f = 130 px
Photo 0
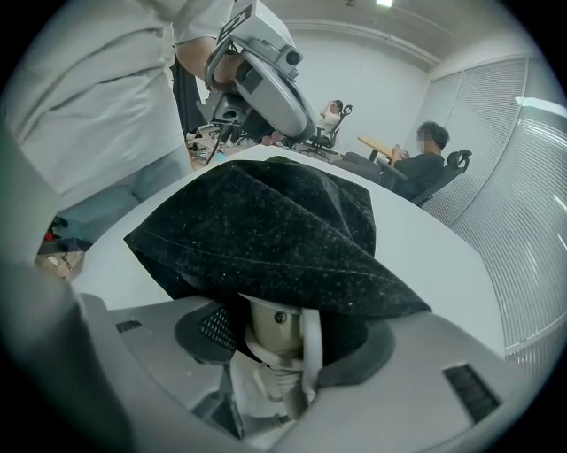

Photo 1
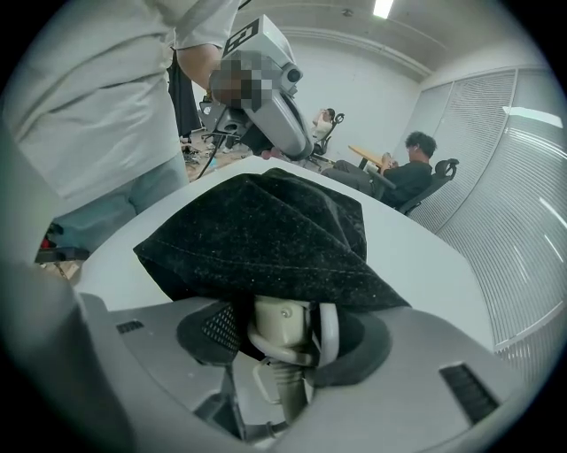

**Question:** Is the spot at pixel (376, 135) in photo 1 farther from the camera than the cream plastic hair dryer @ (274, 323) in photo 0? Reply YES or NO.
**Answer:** YES

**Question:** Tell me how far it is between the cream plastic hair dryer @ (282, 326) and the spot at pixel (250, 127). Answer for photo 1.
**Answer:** roughly 23.4 cm

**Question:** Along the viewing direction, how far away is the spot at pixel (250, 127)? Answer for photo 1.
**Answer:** roughly 17.3 cm

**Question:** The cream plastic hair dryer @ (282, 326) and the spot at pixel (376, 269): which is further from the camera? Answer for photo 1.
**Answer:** the spot at pixel (376, 269)

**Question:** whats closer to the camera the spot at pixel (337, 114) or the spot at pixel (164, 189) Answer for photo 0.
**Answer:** the spot at pixel (164, 189)

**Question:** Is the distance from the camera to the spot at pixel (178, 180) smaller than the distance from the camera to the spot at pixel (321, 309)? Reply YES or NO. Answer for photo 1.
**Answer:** NO

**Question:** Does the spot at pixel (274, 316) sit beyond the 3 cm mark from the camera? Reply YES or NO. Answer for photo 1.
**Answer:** YES

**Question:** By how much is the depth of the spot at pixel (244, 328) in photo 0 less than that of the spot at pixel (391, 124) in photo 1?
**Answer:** 185.1 cm

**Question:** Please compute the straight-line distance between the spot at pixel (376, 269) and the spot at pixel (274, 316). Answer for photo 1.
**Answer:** roughly 20.4 cm

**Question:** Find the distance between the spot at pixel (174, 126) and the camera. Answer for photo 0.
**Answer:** roughly 22.8 cm

